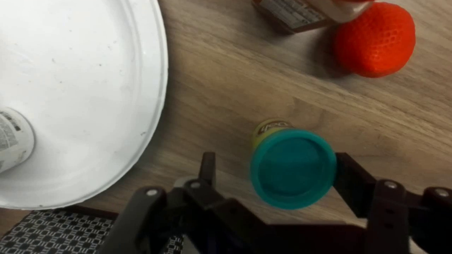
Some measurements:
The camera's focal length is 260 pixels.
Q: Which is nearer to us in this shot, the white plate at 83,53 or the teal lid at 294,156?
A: teal lid
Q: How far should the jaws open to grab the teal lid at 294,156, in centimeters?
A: 5.1
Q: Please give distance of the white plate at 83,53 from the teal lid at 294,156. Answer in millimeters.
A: 157
